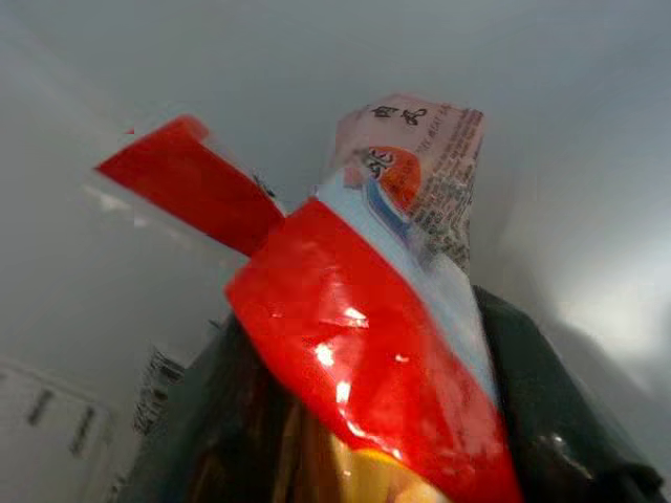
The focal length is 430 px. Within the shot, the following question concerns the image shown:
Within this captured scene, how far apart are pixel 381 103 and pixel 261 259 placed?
6.2 centimetres

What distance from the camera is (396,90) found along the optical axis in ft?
0.404

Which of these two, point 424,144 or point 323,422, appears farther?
point 424,144

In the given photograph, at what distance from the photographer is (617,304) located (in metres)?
0.094

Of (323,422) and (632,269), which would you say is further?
(632,269)

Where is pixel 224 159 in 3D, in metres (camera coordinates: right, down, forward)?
(-0.024, -0.019, 0.091)

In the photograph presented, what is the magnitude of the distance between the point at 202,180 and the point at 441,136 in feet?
0.183

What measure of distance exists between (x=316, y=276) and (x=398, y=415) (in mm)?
22

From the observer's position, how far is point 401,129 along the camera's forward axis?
100 mm

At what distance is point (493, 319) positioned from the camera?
71 millimetres

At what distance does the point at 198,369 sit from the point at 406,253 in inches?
1.41

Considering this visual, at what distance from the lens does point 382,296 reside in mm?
60

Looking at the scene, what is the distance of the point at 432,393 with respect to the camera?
0.185 ft

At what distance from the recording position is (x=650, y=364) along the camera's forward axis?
8.7cm

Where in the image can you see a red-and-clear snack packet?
[355, 347]

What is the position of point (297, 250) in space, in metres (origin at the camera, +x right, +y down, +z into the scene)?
(-0.006, 0.000, 0.063)

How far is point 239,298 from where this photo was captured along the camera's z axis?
0.064 m
